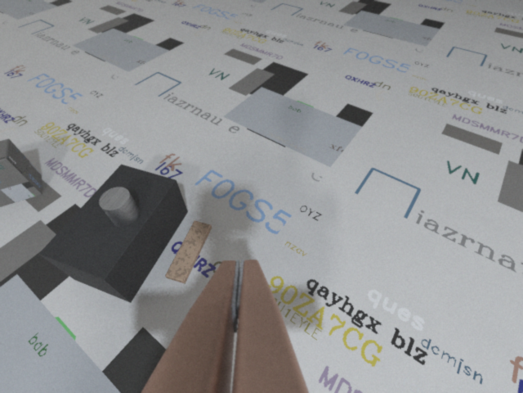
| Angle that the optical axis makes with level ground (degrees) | 52 |
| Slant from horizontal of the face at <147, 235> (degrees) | 90 |
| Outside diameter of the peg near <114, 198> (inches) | 0.8 |
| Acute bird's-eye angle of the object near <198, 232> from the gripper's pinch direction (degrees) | 72 |
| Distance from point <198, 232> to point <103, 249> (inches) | 3.0 |
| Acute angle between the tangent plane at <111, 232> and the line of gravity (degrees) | 90 |
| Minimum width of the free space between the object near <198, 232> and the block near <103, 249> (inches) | 0.5 |
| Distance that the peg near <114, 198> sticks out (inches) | 0.9 |
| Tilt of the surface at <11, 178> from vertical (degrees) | 0 |
